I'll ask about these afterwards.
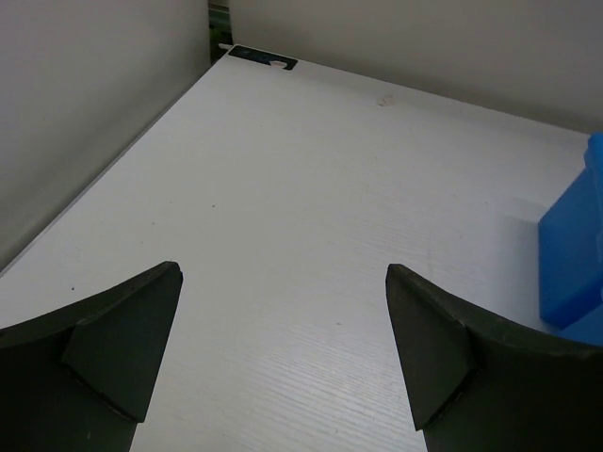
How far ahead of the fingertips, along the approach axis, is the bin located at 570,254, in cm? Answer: roughly 10.8 centimetres
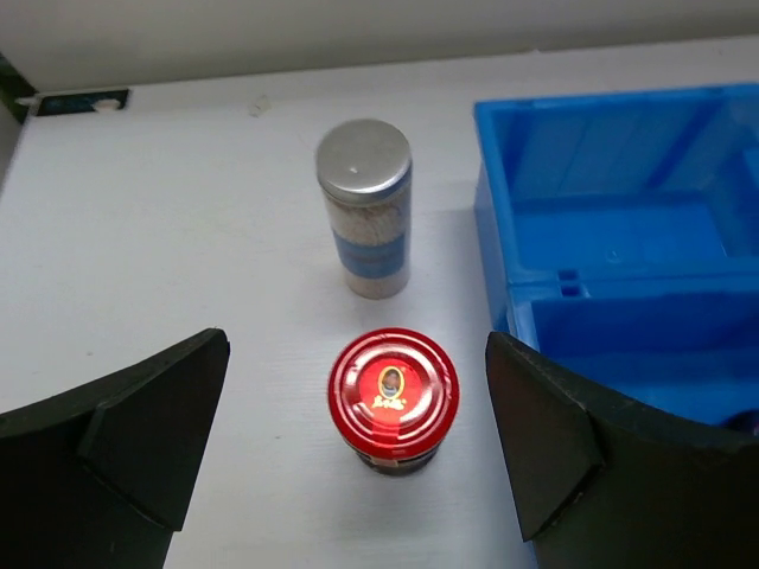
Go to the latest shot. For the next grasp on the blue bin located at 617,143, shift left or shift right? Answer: right
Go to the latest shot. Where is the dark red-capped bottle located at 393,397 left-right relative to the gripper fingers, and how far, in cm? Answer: right by 1.6 centimetres
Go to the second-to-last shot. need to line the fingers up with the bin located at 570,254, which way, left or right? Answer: right
